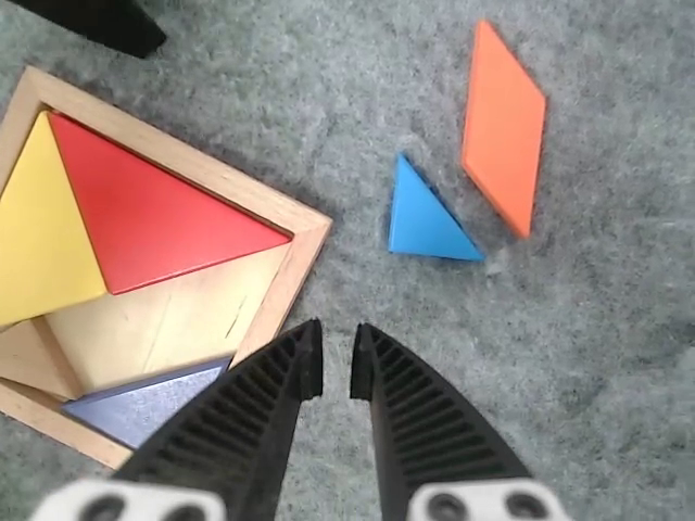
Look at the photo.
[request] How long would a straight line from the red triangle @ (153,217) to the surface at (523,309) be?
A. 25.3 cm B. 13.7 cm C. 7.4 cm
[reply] B.
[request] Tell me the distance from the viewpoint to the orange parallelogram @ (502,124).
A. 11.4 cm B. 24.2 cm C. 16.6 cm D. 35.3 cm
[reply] C.
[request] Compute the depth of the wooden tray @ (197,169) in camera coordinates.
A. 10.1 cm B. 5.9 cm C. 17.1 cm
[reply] C.
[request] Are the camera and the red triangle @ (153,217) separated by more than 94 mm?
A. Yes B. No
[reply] A.
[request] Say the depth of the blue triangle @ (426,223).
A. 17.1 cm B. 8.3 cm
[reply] A.
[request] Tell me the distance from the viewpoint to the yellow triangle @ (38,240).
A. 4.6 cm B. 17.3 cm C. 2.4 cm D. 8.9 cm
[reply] B.
